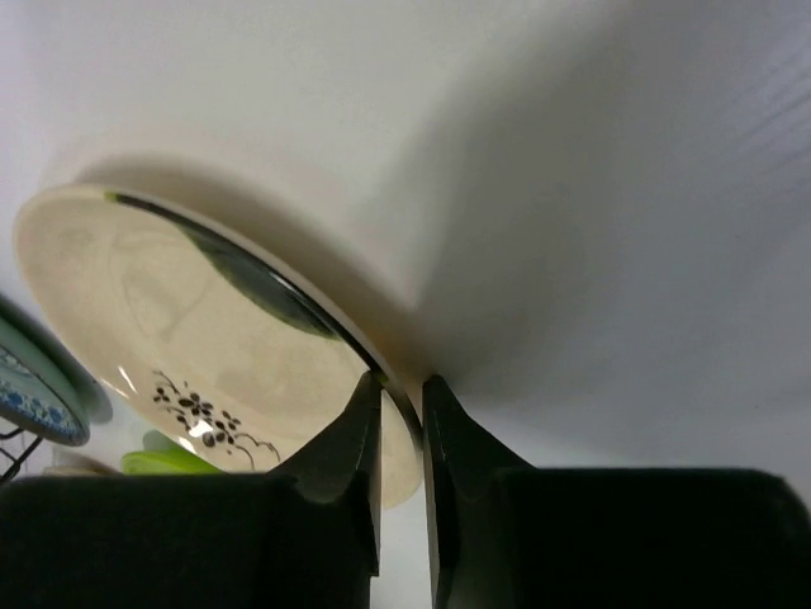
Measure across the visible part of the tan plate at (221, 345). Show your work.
Actual size ≈ 14.8 cm
Edge pixels: (32, 199), (410, 493)
Size in pixels = √((410 − 32)² + (493 − 199)²) = 479 px
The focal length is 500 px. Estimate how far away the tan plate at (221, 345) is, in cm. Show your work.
Depth = focal length × actual size ÷ size in pixels = 500 × 14.8 ÷ 479 = 15.4 cm
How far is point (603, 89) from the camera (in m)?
0.077
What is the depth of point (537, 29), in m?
0.075
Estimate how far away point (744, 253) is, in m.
0.086
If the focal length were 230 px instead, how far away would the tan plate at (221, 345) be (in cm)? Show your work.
Depth = focal length × actual size ÷ size in pixels = 230 × 14.8 ÷ 479 = 7.1 cm
